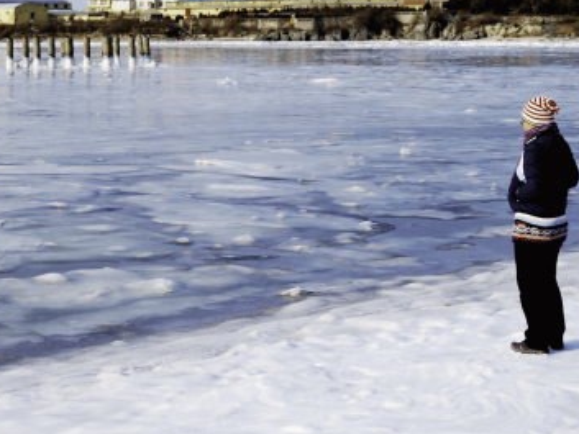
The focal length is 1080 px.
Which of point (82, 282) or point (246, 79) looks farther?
point (246, 79)

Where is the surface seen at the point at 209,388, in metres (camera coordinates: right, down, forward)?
(-0.40, 0.85, 5.32)

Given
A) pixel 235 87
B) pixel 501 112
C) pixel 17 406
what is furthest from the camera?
pixel 235 87

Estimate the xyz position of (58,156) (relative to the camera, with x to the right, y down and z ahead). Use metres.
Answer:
(-3.45, -0.91, 15.84)

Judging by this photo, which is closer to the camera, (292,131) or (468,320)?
(468,320)

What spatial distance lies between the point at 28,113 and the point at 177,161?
32.5 ft

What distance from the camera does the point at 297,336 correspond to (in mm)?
6522

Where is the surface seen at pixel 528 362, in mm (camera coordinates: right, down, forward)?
(1203, 750, 5830)

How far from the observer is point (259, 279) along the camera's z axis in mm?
8231

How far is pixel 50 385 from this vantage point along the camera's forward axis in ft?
18.0

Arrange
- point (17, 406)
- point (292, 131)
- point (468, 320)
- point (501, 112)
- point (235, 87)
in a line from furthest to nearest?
point (235, 87) > point (501, 112) > point (292, 131) > point (468, 320) > point (17, 406)

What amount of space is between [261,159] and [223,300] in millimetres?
8320

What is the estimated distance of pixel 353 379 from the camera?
5533 mm

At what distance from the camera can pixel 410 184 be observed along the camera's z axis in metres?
13.5

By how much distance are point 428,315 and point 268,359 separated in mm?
1536

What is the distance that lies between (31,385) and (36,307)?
5.58 feet

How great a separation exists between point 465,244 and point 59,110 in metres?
17.2

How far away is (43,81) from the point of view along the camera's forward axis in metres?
40.6

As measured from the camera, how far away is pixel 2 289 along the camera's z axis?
24.7 feet

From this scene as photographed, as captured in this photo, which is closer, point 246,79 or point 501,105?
point 501,105

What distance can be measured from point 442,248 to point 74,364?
4575 millimetres

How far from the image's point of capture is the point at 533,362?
583cm

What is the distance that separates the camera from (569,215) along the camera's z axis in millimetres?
11476
